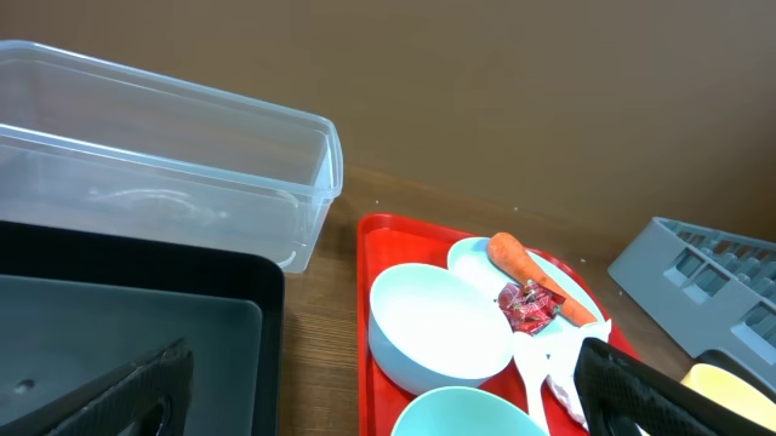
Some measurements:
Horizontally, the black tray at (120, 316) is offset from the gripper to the left.
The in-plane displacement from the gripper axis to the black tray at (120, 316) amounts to 0.185 meters left and 0.107 meters down.
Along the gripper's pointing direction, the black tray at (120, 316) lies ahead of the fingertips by 0.141 meters.
